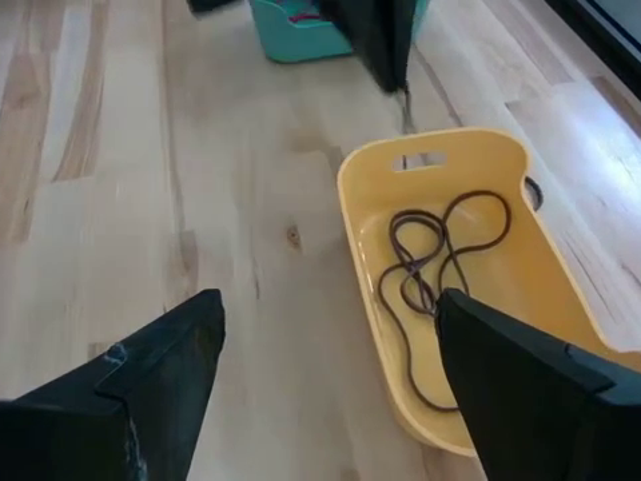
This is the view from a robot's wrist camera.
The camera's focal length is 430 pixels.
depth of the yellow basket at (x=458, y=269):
9.9 inches
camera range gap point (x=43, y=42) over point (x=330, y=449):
7.1 inches
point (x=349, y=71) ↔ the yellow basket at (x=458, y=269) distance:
7.7 inches
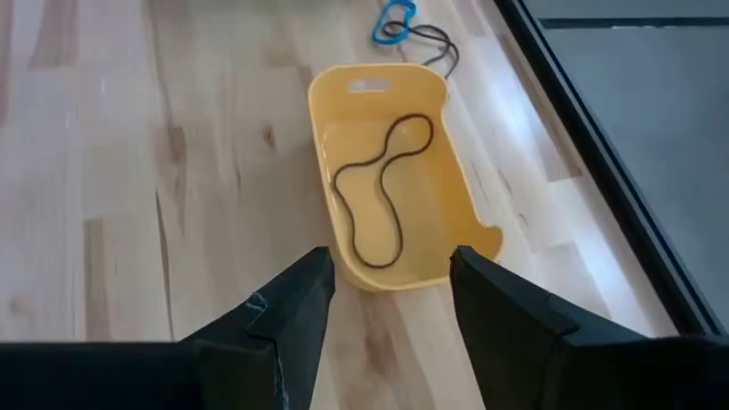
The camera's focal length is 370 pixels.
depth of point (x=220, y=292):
9.3 inches
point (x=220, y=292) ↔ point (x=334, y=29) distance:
10.0 inches
